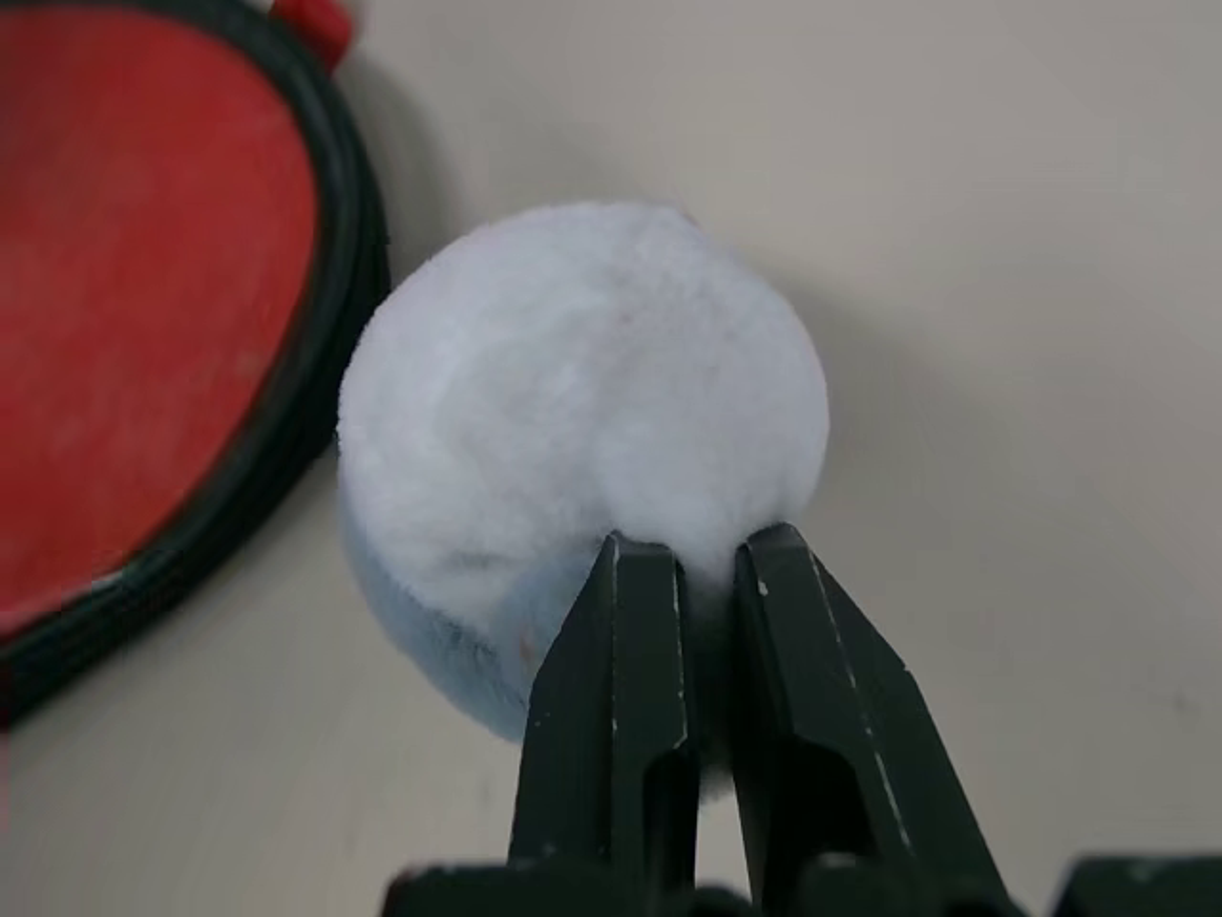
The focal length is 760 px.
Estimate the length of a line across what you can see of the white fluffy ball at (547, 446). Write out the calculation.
Actual size: about 6.8 cm
Edge pixels: (359, 582), (770, 287)
Apparent size = sqrt((770 - 359)^2 + (582 - 287)^2) = 506 px
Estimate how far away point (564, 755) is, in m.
0.060
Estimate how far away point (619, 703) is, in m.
0.063
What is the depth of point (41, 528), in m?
0.157
